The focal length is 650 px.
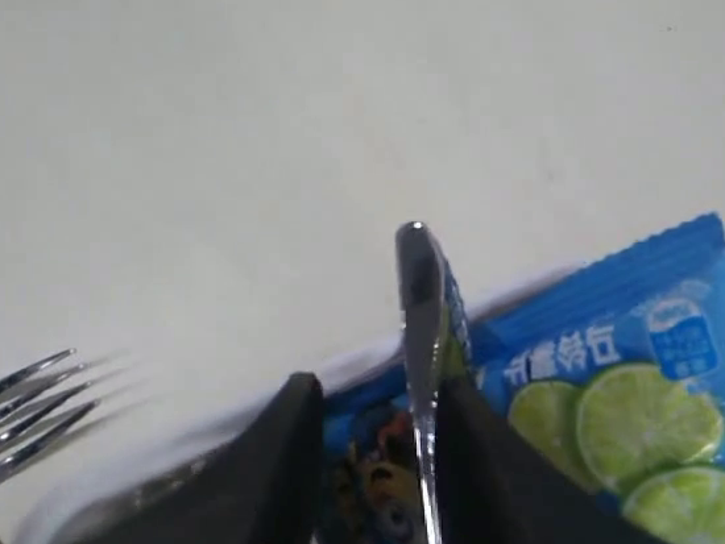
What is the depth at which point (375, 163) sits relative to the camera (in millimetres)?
251

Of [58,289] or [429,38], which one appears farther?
[429,38]

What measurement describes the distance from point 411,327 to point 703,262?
56 mm

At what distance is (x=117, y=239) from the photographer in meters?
0.21

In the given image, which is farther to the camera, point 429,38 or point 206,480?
point 429,38

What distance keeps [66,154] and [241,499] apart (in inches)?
6.86

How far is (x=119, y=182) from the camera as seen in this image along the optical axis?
8.52 inches

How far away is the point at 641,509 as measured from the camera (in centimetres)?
12.3

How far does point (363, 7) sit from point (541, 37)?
0.09 meters

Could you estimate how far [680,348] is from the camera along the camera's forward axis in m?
0.12

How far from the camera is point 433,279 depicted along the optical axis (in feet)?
0.44

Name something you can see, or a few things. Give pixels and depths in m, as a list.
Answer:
- thin steel knife [419,311]: 0.134 m

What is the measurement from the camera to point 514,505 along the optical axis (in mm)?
75

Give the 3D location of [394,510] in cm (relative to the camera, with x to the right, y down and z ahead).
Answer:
(0.8, 6.2, 17.0)

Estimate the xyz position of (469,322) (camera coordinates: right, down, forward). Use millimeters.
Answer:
(25, 11, 149)

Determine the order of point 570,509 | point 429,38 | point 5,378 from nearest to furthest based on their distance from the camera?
point 570,509 < point 5,378 < point 429,38

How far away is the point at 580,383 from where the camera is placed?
130mm

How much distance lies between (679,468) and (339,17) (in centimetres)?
21.1
